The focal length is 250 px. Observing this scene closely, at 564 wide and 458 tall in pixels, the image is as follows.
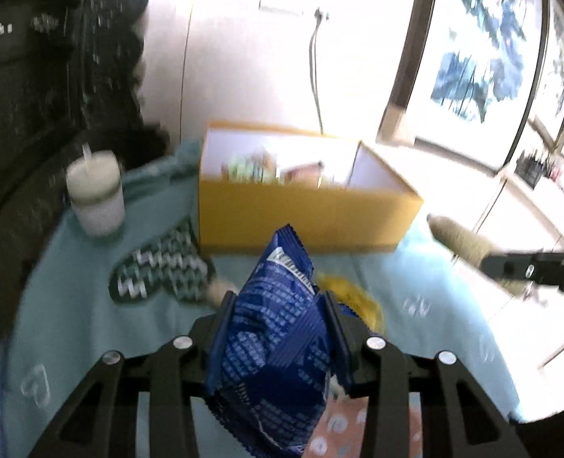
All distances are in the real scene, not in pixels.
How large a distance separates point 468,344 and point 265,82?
1.992ft

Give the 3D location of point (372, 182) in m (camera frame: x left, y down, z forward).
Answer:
(-0.181, -0.094, 0.466)

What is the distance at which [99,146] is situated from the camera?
0.367 m

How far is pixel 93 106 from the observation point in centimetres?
31.9

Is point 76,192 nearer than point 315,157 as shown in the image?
Yes

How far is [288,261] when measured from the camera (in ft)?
0.402

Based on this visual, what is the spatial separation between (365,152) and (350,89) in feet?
0.518

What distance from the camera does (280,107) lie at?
1.615 feet

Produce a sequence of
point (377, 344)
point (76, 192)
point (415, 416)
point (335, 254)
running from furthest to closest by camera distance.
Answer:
point (335, 254), point (76, 192), point (415, 416), point (377, 344)

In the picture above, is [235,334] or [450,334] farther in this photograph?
[450,334]

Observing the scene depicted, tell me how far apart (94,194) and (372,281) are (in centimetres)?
40.4

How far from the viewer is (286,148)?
48.0 centimetres

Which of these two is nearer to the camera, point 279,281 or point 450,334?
point 279,281

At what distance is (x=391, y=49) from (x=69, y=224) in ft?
2.378

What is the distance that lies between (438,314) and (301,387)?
0.339 meters

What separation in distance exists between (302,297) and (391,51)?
60.2 cm

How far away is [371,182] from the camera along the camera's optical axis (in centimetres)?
47.0

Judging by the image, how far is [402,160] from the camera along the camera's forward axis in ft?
2.096

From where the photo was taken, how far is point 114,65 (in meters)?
0.286

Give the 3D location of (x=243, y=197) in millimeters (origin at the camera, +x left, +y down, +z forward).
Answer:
(43, -36, 276)

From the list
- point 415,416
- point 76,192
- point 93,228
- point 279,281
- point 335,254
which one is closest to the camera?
point 279,281

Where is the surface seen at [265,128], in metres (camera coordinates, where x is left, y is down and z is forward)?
(0.031, -0.192, 0.445)

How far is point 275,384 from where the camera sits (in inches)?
3.04
